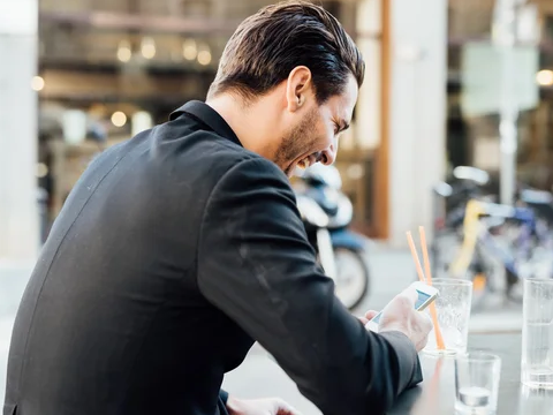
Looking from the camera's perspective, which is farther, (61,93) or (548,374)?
(61,93)

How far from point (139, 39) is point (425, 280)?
11.5 m

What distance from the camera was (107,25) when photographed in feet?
40.8

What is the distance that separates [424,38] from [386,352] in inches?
480

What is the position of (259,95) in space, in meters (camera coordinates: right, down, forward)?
(-0.03, -0.20, 1.54)

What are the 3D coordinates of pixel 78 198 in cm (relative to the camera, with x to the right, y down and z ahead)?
(-35, -2, 152)

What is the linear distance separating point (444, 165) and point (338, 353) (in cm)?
1230

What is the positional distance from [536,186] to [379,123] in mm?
3208

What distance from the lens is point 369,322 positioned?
1563 mm

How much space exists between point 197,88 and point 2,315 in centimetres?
672

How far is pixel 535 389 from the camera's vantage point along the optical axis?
62.5 inches

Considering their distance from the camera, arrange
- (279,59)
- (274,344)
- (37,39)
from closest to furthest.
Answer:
(274,344) → (279,59) → (37,39)

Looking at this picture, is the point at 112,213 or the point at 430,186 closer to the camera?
the point at 112,213

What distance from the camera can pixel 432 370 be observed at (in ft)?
5.73

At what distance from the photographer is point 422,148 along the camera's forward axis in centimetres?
1297

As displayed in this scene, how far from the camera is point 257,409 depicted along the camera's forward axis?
183cm

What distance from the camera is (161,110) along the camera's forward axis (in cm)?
1297

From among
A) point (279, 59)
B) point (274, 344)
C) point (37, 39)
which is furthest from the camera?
point (37, 39)

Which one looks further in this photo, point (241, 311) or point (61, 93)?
point (61, 93)

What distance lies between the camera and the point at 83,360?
52.4 inches

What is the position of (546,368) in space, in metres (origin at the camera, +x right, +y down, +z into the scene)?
(0.51, 0.30, 1.62)

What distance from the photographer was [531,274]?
7.73 metres

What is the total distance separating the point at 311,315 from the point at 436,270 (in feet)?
22.7
